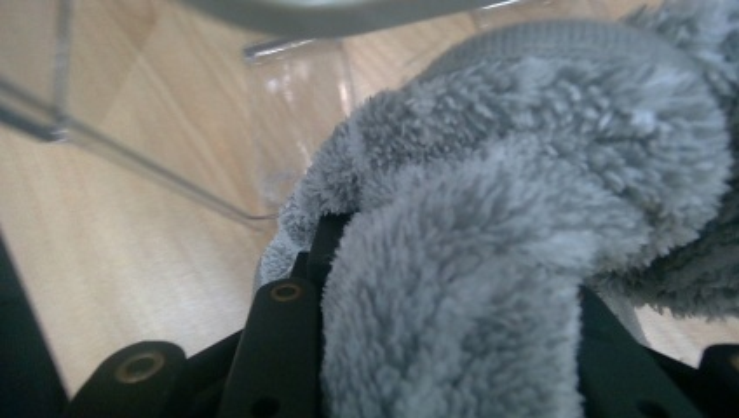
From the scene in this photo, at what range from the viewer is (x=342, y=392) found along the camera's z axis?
58mm

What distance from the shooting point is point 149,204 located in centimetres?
14.8

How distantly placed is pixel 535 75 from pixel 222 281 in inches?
4.71

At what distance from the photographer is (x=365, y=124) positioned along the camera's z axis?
7.8 centimetres

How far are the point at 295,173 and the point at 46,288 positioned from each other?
106 mm

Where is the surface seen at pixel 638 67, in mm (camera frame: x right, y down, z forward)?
(44, -23, 61)

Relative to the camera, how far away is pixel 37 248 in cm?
14.9

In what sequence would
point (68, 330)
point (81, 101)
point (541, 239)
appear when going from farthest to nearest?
point (81, 101) → point (68, 330) → point (541, 239)

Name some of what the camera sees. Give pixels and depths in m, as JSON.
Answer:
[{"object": "cloth", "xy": [523, 201], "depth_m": 0.061}]

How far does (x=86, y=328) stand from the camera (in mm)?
138

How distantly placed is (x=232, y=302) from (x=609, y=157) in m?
0.121

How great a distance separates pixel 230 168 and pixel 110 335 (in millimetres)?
75

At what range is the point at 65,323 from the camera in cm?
14.0

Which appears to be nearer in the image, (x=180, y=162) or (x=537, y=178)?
(x=537, y=178)

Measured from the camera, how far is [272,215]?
0.141 metres

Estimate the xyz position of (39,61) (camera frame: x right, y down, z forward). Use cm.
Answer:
(-15.3, -6.8, 17.5)

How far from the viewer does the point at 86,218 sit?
0.493 ft

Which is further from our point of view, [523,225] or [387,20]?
[387,20]
